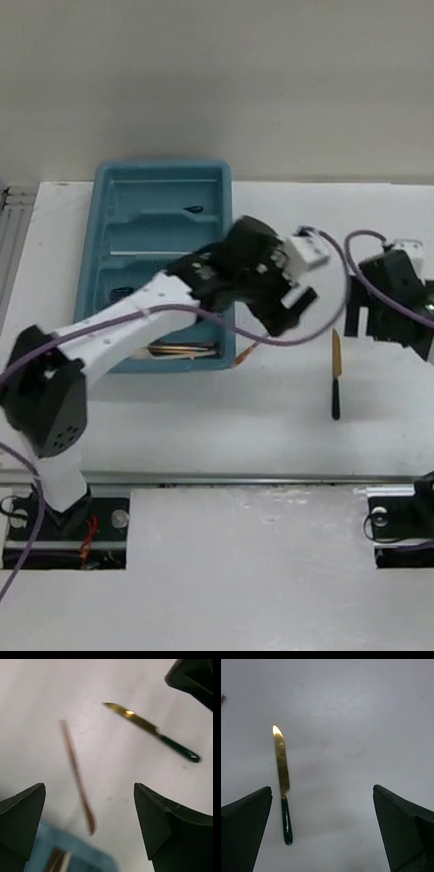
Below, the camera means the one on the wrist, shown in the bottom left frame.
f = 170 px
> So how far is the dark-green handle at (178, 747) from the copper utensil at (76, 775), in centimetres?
About 18.5 centimetres
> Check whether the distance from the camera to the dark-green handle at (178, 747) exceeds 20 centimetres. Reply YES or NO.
YES
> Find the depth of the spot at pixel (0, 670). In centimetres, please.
About 29.7 centimetres
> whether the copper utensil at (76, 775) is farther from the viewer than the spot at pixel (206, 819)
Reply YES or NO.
YES
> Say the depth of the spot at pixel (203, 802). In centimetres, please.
About 31.7 centimetres
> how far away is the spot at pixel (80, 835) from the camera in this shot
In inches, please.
About 12.0 inches
